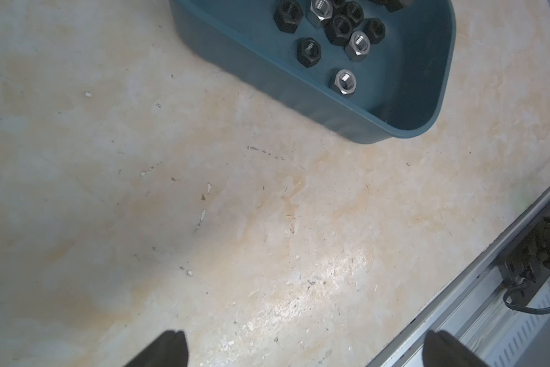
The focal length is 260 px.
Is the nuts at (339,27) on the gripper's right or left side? right
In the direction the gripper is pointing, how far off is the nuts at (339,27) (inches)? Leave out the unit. 9.6
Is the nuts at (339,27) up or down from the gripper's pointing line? up
